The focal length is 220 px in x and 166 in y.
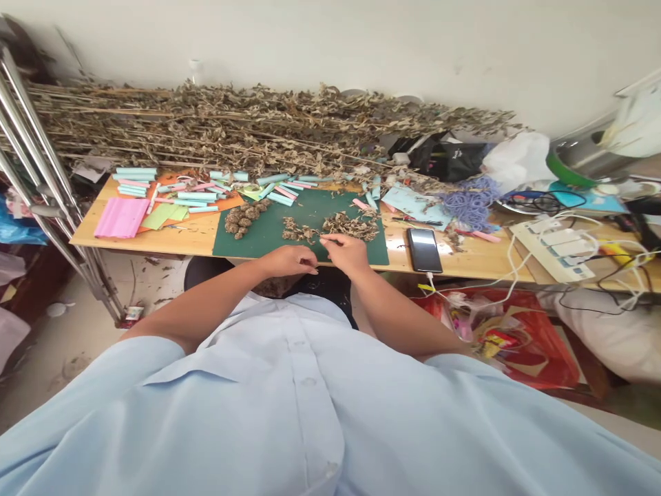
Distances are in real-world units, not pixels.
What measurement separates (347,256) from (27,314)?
1424 millimetres

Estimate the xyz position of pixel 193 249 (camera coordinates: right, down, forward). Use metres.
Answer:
(-0.324, 0.004, 0.464)

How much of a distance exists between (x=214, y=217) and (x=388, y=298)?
1.545 feet

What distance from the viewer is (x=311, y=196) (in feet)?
2.091

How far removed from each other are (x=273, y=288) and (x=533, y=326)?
1.101m

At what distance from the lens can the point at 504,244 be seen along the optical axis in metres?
0.794

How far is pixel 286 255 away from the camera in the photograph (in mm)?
444

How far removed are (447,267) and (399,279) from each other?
0.793m

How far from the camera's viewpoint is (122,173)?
0.465 meters

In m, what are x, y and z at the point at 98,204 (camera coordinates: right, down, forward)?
(-0.588, -0.151, 0.436)

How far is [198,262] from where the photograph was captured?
22.49 inches

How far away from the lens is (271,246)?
20.71 inches

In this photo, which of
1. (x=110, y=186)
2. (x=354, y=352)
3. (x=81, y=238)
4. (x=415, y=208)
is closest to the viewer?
(x=354, y=352)

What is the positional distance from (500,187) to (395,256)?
1.236 feet

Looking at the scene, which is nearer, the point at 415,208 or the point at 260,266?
the point at 260,266

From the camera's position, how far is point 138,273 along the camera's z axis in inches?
38.00

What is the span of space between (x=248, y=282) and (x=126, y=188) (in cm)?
48.8

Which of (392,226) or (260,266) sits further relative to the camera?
(392,226)

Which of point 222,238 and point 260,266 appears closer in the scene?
point 260,266

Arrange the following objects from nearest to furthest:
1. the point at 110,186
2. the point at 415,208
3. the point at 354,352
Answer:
the point at 354,352
the point at 110,186
the point at 415,208

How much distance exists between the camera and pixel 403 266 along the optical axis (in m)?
0.631

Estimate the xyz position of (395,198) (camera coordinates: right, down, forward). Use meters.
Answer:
(0.178, -0.187, 0.709)

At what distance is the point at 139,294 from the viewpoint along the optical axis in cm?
93.5
